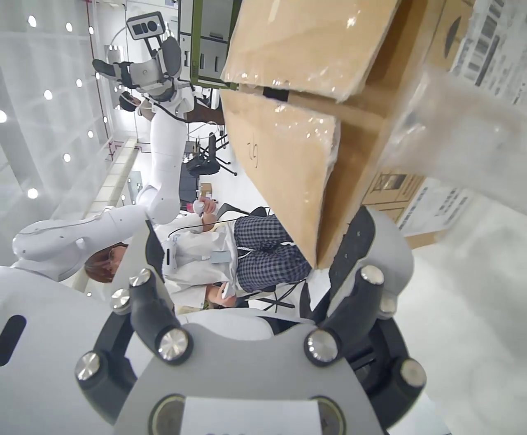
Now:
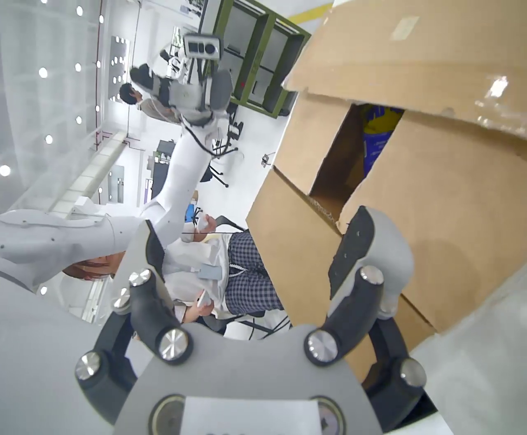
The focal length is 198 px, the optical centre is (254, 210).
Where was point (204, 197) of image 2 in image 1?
[217, 189]
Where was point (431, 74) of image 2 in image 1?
[280, 51]
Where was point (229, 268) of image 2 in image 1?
[238, 251]
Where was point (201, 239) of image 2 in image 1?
[209, 229]
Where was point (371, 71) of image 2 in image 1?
[258, 55]
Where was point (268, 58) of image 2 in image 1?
hidden
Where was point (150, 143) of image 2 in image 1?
hidden
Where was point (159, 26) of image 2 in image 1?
hidden
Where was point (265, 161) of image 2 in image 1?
hidden
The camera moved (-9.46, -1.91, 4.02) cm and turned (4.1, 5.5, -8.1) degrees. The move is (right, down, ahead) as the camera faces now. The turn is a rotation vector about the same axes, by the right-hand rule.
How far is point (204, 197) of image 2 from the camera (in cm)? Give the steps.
Match in image 1: (217, 189)
Lens distortion: small
Without the rotation = (217, 189) rotated by (-4.1, -5.5, 8.1) degrees = (200, 196)
Shift in x = 200 - 204 = -4 px, too small to triangulate
Depth by eye ≈ 398.5 cm
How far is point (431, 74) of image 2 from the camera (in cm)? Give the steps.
Match in image 1: (280, 51)
Lens distortion: too large to triangulate
Depth by eye ≈ 11.6 cm
